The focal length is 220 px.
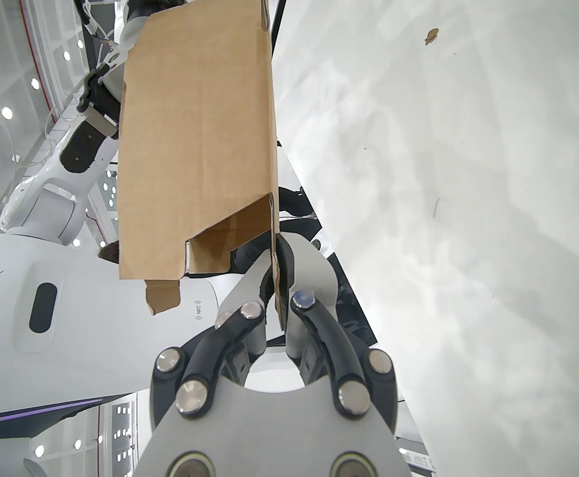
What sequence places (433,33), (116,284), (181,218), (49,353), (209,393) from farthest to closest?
(116,284) → (49,353) → (433,33) → (181,218) → (209,393)

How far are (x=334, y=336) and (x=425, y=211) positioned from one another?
18.9 cm

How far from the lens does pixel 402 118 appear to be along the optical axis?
0.708ft

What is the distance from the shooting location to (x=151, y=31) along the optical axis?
111mm

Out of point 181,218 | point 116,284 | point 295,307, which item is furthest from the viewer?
point 116,284

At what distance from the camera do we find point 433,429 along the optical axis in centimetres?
19.8

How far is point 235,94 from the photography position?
0.334ft

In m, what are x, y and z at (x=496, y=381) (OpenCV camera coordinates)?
(0.165, 0.106, 0.151)

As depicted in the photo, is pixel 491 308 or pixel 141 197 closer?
pixel 141 197

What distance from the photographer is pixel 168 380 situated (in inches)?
2.46

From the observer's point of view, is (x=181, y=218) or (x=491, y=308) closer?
(x=181, y=218)

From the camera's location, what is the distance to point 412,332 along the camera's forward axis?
0.220m

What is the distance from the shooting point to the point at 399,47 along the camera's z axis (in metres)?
0.211

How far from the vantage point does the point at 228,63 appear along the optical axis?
104 millimetres

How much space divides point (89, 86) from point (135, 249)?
160 millimetres

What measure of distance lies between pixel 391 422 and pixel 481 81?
0.234 metres

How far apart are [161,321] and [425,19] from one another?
0.529 m

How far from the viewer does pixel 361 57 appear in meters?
0.259

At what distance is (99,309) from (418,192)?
0.450 meters

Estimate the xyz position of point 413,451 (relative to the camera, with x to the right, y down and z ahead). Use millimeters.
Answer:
(492, 771, 750)

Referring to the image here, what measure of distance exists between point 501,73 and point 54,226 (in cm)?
66.7

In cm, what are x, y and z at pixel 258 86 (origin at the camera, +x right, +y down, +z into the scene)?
(-1.1, -7.4, 10.1)
